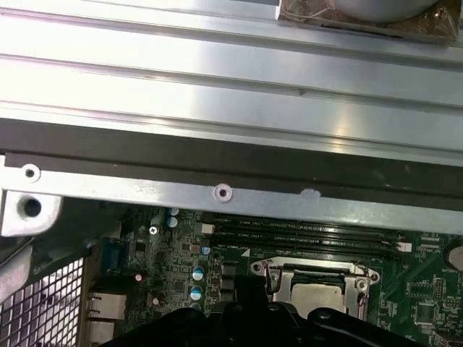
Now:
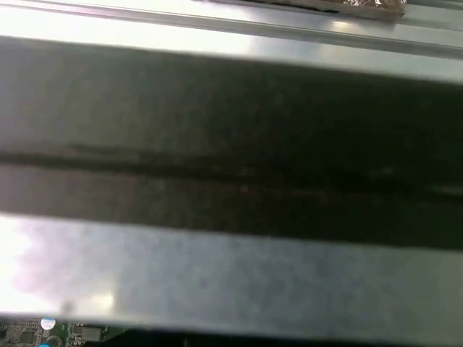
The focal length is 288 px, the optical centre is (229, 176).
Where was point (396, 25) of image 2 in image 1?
[449, 48]
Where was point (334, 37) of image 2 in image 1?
[397, 58]
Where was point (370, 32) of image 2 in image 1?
[427, 54]
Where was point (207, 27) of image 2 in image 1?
[296, 49]
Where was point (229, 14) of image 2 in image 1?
[314, 39]
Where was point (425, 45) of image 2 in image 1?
out of view
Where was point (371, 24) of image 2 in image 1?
[428, 48]
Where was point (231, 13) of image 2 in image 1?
[315, 37]
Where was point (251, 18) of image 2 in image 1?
[331, 42]
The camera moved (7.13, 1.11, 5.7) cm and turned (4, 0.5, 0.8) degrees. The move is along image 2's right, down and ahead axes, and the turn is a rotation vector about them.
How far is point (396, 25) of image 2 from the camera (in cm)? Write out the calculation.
Same point in image 1: (449, 48)
Lens distortion: small
With the camera's turn undone = (449, 48) rotated by (-4, -0.5, -0.8) degrees = (437, 69)
Disparity in y = 69 - 25 = 44 px
Pixels from centre = 69 - 176 = -107 px
Depth = (focal length × move down - pixels from centre × move ahead) / disparity = (288 × 1.11 - (-107) × 5.7) / 44 = (319.68 - (-609.9)) / 44 = 929.58 / 44 = 21.1 cm
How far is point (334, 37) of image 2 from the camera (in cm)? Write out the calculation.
Same point in image 1: (397, 58)
Lens distortion: small
With the camera's turn undone = (397, 58) rotated by (-4, -0.5, -0.8) degrees = (388, 79)
Disparity in x = 388 - 334 = 54 px
Pixels from centre = 388 - 229 = 159 px
Depth = (focal length × move right - pixels from centre × move ahead) / disparity = (288 × 7.13 - 159 × 5.7) / 54 = (2053.44 - 906.3) / 54 = 1147.14 / 54 = 21.2 cm
